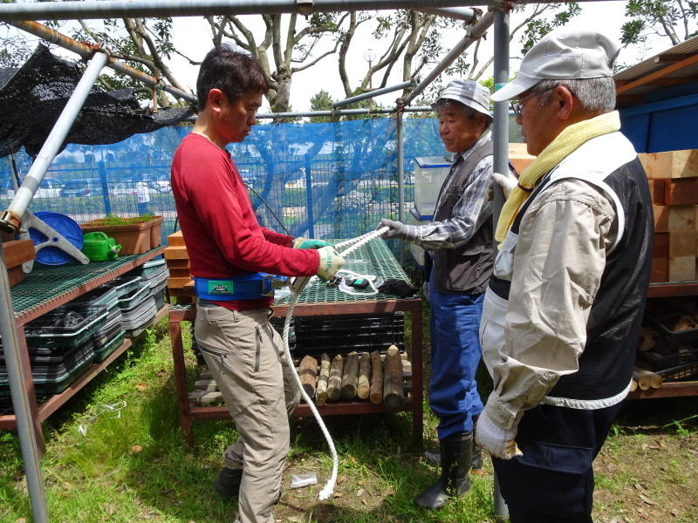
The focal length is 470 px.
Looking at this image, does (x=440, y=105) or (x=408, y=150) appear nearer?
(x=440, y=105)

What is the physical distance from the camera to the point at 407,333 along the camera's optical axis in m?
5.33

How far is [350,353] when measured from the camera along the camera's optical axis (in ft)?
12.7

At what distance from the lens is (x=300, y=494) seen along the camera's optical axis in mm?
2791

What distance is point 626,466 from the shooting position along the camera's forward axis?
2.95 meters

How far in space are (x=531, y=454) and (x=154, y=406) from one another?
3.02m

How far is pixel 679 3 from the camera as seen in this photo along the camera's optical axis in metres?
11.9

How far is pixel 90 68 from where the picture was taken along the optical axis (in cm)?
251

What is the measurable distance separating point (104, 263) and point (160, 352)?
117 cm

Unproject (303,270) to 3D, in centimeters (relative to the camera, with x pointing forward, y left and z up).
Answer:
(213, 21, -4)

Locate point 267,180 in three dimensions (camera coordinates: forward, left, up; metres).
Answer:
(7.79, 1.36, 1.35)

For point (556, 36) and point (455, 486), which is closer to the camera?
point (556, 36)

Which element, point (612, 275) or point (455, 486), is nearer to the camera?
point (612, 275)

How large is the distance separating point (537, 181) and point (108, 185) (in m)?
7.80

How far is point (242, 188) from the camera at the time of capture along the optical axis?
6.93 ft

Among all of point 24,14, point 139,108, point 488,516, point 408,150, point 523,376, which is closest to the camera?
point 523,376

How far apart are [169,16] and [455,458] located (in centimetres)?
264

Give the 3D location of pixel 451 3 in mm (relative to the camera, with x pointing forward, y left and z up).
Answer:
(1912, -420, 1055)

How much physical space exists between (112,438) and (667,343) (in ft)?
13.2

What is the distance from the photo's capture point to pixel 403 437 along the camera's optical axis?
327cm

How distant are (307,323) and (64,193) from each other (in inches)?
233

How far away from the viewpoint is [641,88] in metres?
4.26

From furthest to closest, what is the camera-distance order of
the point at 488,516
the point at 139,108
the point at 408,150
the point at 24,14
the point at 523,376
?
the point at 408,150 > the point at 139,108 > the point at 488,516 > the point at 24,14 > the point at 523,376
